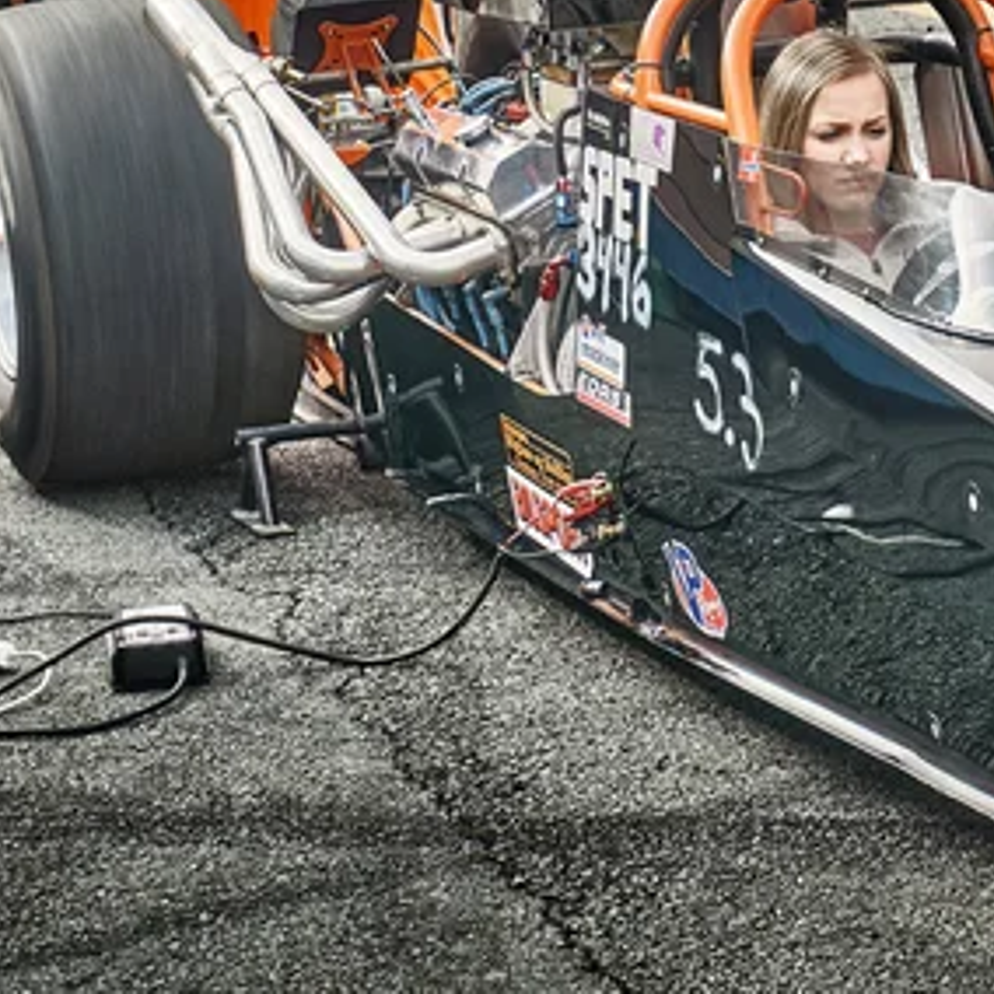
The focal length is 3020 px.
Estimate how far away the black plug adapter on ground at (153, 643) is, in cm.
510.2
